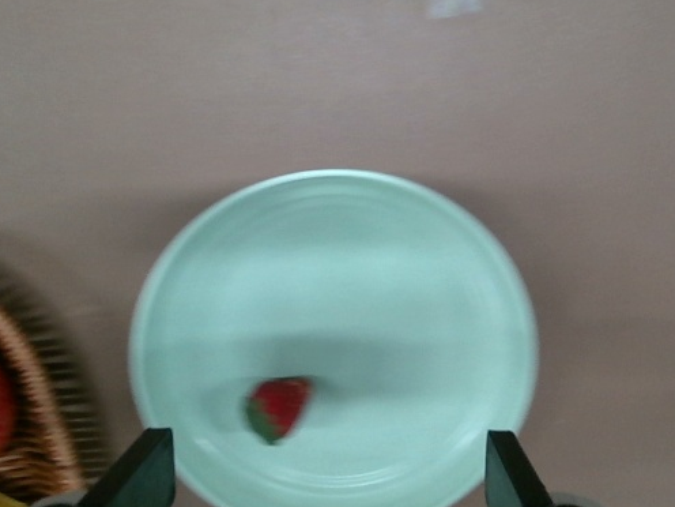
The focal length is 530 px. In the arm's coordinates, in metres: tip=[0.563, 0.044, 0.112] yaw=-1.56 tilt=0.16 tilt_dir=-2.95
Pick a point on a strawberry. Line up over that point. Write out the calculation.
Strawberry: pixel (276, 400)
Spot straight below the gripper: (338, 310)
Gap right in the image ≈ -0.031 m
Gap up in the image ≈ -0.038 m
Image right, in the arm's axes = (cos(yaw), sin(yaw)) = (cos(-1.56), sin(-1.56)) = (0.011, -1.000)
Image up, in the arm's axes = (-sin(yaw), cos(yaw)) = (1.000, 0.011)
Move = gap right × image right + gap up × image up = -0.031 × (0.011, -1.000) + (-0.038) × (1.000, 0.011) = (-0.038, 0.031) m
Target = tip + move = (0.563, 0.044) + (-0.038, 0.031) = (0.525, 0.075) m
Distance to move = √((-0.038)² + 0.031²) = 0.049 m
Lined up before moving (within 0.02 m)? 0.049 ≥ 0.02, so no
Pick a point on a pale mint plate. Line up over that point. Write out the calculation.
Pale mint plate: pixel (353, 280)
Spot straight below the gripper: (338, 310)
Gap right in the image ≈ 0.008 m
Gap up in the image ≈ 0.016 m
Image right, in the arm's axes = (cos(yaw), sin(yaw)) = (cos(-1.56), sin(-1.56)) = (0.011, -1.000)
Image up, in the arm's axes = (-sin(yaw), cos(yaw)) = (1.000, 0.011)
Move = gap right × image right + gap up × image up = 0.008 × (0.011, -1.000) + 0.016 × (1.000, 0.011) = (0.016, -0.008) m
Target = tip + move = (0.563, 0.044) + (0.016, -0.008) = (0.579, 0.036) m
Distance to move = √(0.016² + (-0.008)²) = 0.018 m
Lined up before moving (within 0.02 m)? 0.018 < 0.02, so yes
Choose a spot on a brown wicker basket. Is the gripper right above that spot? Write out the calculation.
Brown wicker basket: pixel (56, 434)
Spot straight below the gripper: (338, 310)
Gap right in the image ≈ -0.136 m
Gap up in the image ≈ -0.047 m
Image right, in the arm's axes = (cos(yaw), sin(yaw)) = (cos(-1.56), sin(-1.56)) = (0.011, -1.000)
Image up, in the arm's axes = (-sin(yaw), cos(yaw)) = (1.000, 0.011)
Move = gap right × image right + gap up × image up = -0.136 × (0.011, -1.000) + (-0.047) × (1.000, 0.011) = (-0.048, 0.135) m
Target = tip + move = (0.563, 0.044) + (-0.048, 0.135) = (0.515, 0.179) m
Distance to move = √((-0.048)² + 0.135²) = 0.143 m
Lined up (within 0.02 m)? 0.143 ≥ 0.02, so no
